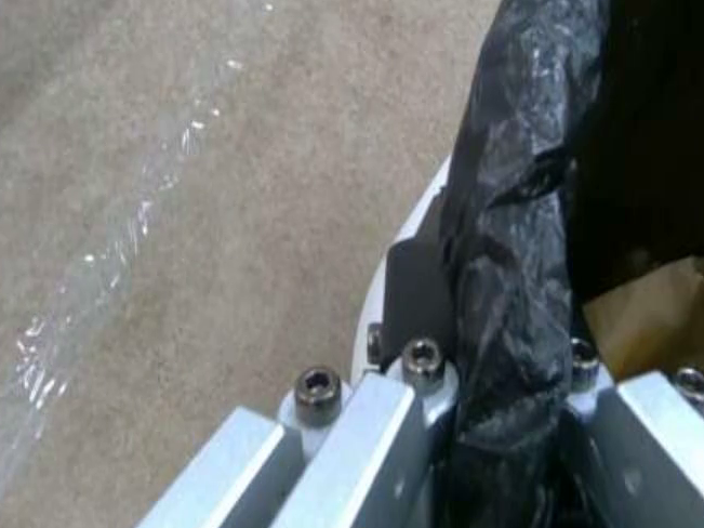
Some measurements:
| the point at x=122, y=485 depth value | 16.0 inches |
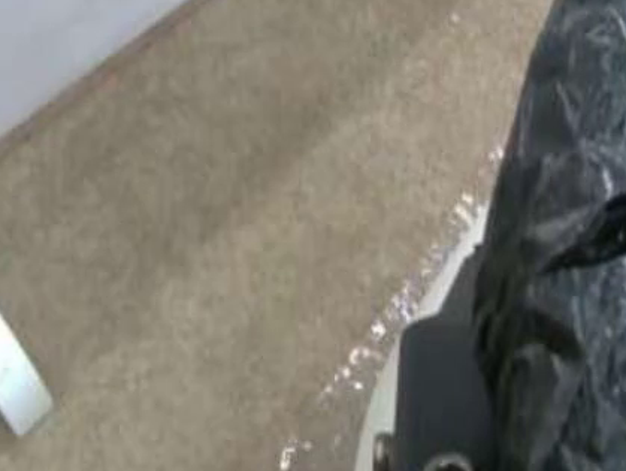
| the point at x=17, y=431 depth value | 17.8 inches |
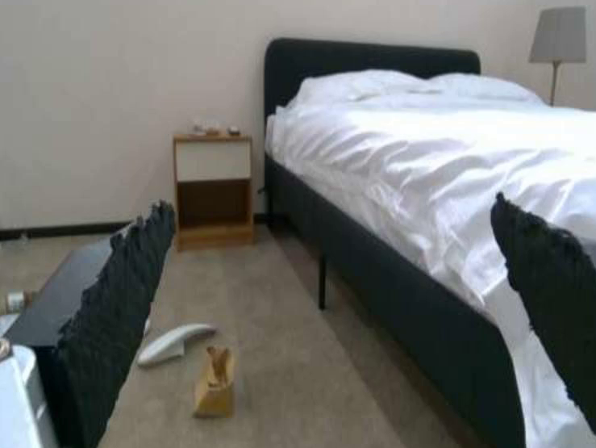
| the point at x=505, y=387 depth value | 23.5 inches |
